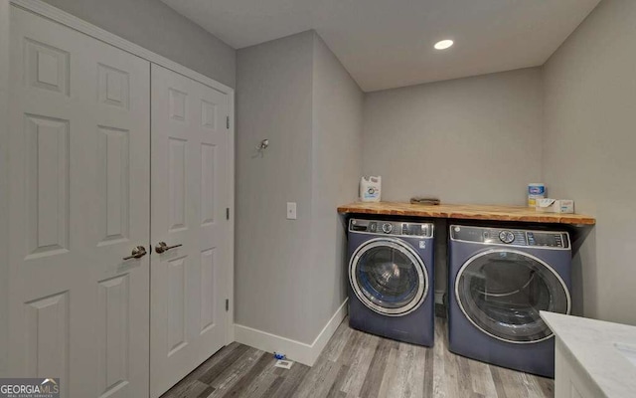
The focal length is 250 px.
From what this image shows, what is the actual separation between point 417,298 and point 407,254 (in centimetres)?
36

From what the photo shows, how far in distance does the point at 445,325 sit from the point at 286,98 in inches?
97.8

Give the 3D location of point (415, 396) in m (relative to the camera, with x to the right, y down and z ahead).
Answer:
(0.62, 1.24, 1.60)

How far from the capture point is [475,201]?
262cm

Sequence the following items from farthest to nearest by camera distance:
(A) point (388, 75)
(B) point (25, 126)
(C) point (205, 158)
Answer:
(A) point (388, 75)
(C) point (205, 158)
(B) point (25, 126)

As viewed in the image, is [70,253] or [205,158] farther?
[205,158]

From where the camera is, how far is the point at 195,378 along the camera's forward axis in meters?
1.74

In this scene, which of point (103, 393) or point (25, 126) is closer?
point (25, 126)

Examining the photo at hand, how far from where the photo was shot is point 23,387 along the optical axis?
108cm

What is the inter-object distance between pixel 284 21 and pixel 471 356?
276 cm

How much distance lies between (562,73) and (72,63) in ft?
10.3

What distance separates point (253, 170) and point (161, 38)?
99 centimetres

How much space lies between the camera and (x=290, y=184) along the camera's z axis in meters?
1.90

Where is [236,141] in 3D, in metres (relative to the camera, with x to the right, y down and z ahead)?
(-0.67, -0.47, 2.08)

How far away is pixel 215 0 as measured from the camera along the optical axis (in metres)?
1.52

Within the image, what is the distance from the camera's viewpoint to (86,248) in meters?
1.24

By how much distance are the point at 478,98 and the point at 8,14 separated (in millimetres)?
3247

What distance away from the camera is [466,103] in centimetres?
262

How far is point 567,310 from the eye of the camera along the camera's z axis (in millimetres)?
1648

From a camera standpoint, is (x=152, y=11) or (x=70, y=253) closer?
(x=70, y=253)

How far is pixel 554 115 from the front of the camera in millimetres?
2129

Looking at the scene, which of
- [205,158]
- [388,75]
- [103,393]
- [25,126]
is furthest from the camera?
[388,75]

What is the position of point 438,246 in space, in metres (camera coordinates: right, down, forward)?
(1.27, 0.50, 2.67)
